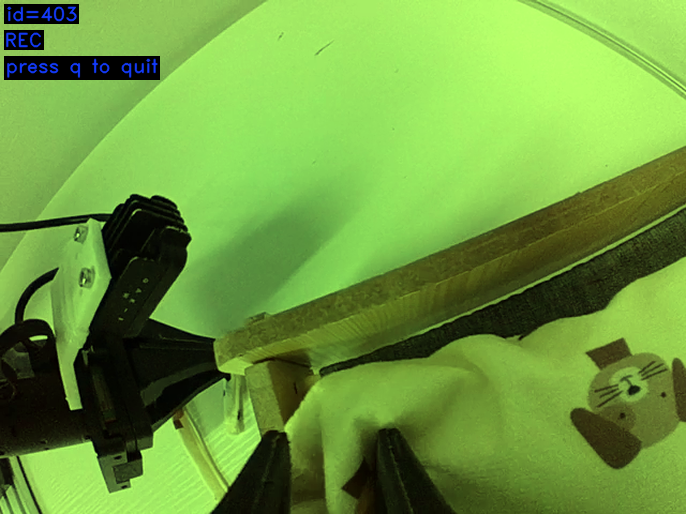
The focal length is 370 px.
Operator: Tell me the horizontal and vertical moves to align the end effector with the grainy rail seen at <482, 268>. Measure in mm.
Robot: Right 47mm and up 37mm
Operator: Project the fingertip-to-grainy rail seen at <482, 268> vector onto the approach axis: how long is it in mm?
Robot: 34mm
